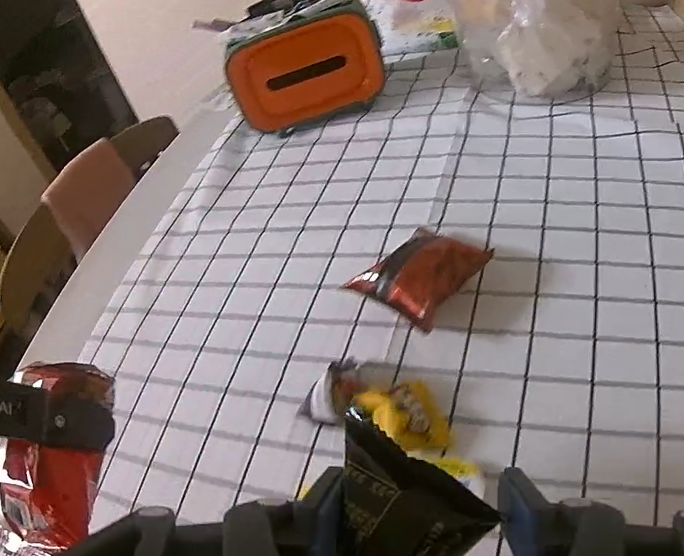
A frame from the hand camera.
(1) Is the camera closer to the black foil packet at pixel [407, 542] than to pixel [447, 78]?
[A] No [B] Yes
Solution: B
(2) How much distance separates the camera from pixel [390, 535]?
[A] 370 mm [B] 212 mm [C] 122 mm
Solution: C
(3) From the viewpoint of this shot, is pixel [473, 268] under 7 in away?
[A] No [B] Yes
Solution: A
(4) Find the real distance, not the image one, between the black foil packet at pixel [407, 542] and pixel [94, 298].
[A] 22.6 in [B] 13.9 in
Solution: A
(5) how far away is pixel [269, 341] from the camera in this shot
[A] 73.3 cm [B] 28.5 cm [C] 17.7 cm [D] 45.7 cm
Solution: D
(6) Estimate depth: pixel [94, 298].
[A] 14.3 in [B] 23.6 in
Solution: B
